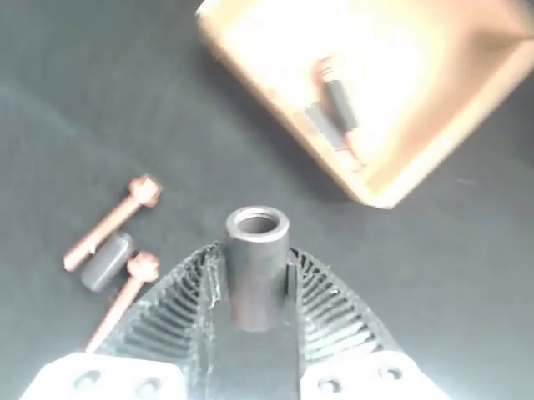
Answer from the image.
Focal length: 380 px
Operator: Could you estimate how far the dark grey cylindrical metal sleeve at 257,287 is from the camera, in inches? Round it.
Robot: approximately 5 in
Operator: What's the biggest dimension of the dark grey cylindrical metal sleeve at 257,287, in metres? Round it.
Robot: approximately 0.04 m
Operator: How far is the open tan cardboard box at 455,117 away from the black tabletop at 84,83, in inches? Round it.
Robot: approximately 9 in
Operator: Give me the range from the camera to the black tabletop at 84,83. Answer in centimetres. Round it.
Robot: approximately 25 cm
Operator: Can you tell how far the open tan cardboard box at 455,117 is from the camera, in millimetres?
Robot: approximately 240 mm
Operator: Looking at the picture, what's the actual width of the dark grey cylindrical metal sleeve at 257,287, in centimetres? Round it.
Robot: approximately 2 cm
